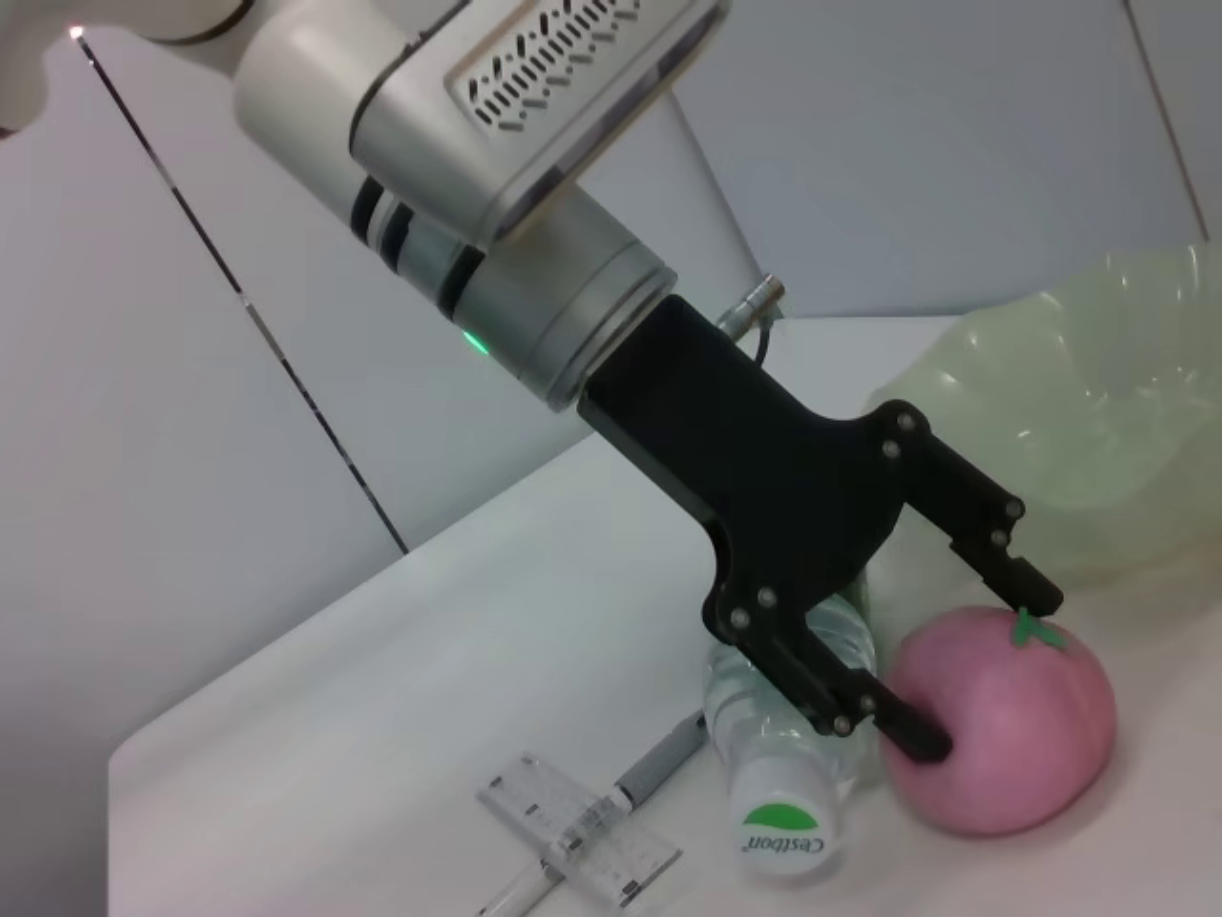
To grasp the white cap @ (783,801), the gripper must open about 3.1 centimeters.
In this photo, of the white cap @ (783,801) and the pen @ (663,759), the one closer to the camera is the white cap.
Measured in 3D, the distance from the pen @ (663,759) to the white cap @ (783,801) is 11.2 centimeters.
